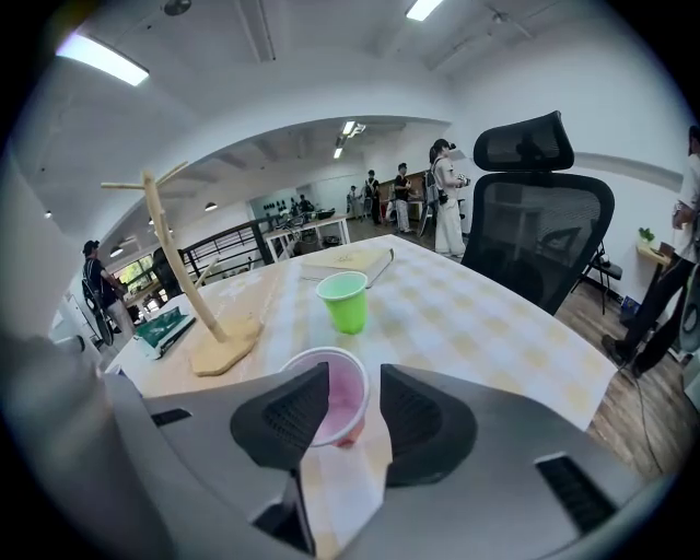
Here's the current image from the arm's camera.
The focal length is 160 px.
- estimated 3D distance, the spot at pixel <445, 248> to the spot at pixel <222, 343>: 106 inches
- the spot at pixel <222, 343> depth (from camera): 10 inches
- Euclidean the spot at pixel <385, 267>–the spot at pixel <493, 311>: 11 inches
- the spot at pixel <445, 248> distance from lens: 90 inches
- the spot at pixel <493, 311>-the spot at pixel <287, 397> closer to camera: the spot at pixel <287, 397>
